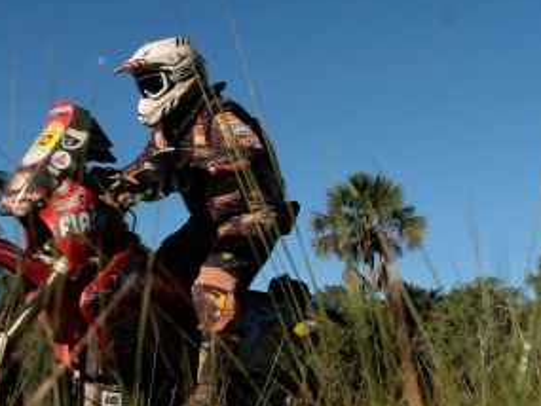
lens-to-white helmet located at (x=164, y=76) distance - 14.7 feet
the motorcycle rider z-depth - 14.2 feet
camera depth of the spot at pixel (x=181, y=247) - 14.6 feet
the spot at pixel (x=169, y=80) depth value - 14.7 feet
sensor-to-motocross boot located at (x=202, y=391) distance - 12.9 feet
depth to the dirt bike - 12.5 feet
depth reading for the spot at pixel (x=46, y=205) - 13.0 feet
